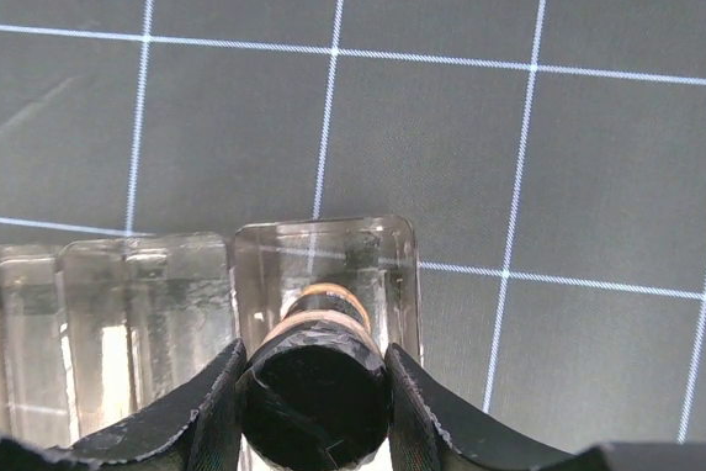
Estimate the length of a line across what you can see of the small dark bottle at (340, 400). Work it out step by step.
True size ≈ 3.9 cm
Edges: (262, 342), (386, 434)
Size in pixels = √((386 - 262)² + (434 - 342)²) = 154 px
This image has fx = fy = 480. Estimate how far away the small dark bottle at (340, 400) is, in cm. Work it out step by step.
Distance from the camera = focal length × true size / size in pixels = 480 × 3.9 / 154 = 12.2 cm
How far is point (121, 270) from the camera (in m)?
0.272
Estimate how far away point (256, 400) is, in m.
0.120
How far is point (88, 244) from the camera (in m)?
0.272
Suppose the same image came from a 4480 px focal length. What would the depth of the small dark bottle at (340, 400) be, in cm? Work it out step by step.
Distance from the camera = focal length × true size / size in pixels = 4480 × 3.9 / 154 = 113.5 cm
